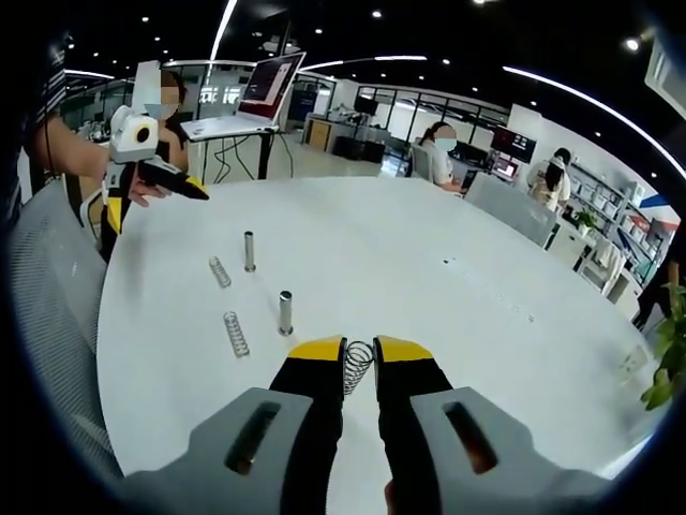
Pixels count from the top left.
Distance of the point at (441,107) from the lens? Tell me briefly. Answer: Around 4.55 m.
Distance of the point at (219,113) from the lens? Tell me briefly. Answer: Around 3.79 m.
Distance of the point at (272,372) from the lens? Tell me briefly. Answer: Around 0.19 m.
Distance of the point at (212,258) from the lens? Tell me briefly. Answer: Around 0.31 m.
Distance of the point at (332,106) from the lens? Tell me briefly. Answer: Around 5.00 m.
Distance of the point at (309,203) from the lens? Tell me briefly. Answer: Around 0.59 m.
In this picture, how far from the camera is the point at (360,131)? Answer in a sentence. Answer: It's 4.75 m away.
